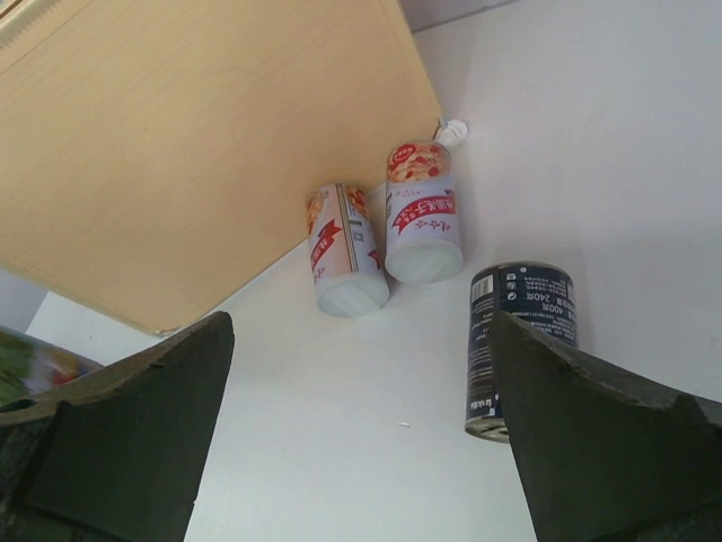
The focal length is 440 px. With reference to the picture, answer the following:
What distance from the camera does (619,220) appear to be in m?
0.36

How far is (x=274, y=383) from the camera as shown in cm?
42.8

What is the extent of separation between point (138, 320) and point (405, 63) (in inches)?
14.85

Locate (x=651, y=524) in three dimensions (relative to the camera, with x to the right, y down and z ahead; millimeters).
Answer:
(45, 40, 69)

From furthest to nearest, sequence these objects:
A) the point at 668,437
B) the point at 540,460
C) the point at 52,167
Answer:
1. the point at 52,167
2. the point at 540,460
3. the point at 668,437

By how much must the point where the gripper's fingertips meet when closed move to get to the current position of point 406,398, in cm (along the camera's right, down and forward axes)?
(3.7, 8.8, 21.4)

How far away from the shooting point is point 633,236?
34.6 centimetres

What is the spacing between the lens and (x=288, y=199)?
0.45m

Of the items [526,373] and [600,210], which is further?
[600,210]

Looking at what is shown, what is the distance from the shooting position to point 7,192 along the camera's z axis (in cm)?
33.3

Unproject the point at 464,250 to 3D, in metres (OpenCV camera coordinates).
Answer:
(0.092, -0.019, 0.408)

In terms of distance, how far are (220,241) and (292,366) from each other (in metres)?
0.15

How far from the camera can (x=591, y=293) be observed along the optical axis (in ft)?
1.11

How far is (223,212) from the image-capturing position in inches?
16.81

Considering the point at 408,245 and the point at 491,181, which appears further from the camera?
the point at 491,181

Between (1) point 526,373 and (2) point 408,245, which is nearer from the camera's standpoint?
(1) point 526,373

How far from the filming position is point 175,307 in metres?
0.48

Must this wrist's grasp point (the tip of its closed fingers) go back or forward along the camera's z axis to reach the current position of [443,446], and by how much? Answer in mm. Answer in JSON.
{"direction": "forward", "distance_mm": 182}

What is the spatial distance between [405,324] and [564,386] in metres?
0.31

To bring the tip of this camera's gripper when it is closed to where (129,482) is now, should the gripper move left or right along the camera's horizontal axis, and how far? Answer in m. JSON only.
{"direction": "left", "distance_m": 0.044}

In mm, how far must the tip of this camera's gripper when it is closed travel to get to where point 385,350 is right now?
250

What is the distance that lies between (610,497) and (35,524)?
3.62 inches

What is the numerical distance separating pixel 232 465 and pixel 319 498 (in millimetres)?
98

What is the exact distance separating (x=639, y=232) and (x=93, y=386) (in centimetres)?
37.9

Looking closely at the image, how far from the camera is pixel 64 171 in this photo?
1.117 ft

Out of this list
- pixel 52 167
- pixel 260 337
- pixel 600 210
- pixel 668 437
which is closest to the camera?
pixel 668 437

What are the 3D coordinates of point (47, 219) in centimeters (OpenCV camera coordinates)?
(-26.1, -4.2, 35.9)
